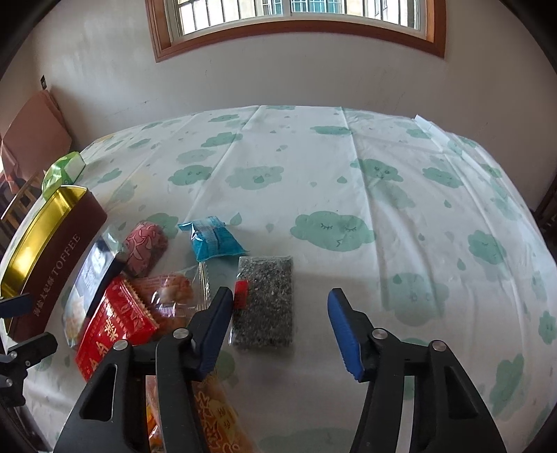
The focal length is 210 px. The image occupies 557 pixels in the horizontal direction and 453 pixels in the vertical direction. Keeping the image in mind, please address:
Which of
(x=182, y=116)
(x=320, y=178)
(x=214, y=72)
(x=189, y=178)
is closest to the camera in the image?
(x=320, y=178)

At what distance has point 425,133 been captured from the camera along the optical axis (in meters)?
0.324

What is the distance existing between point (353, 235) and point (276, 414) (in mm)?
152

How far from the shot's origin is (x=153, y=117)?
1107 millimetres

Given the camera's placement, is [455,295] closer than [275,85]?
Yes

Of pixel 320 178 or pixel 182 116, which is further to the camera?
pixel 182 116

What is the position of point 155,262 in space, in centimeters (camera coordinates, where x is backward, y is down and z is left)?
(-17.2, 2.4, 11.3)

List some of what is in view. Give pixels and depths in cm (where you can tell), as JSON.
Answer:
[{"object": "blue candy", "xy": [212, 242], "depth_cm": 15.3}, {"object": "wooden chair", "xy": [22, 200]}, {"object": "pink wrapped sweet", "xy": [146, 247], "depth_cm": 16.2}, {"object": "grey speckled bar", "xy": [264, 300], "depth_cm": 12.0}, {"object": "cloud-print tablecloth", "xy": [382, 208], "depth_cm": 19.7}]

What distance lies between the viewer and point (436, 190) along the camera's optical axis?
8.36 inches

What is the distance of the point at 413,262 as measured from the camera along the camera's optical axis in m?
0.156

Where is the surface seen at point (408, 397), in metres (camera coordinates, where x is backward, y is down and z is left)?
(-0.091, 0.106, -0.085)

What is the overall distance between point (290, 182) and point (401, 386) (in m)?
0.213

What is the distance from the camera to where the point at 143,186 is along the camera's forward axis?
260 millimetres

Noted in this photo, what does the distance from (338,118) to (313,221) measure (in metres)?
0.276

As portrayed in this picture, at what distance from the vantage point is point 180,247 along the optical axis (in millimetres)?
184

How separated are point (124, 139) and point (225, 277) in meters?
0.565

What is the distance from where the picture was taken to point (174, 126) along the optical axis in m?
0.411

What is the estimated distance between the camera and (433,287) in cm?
13.9
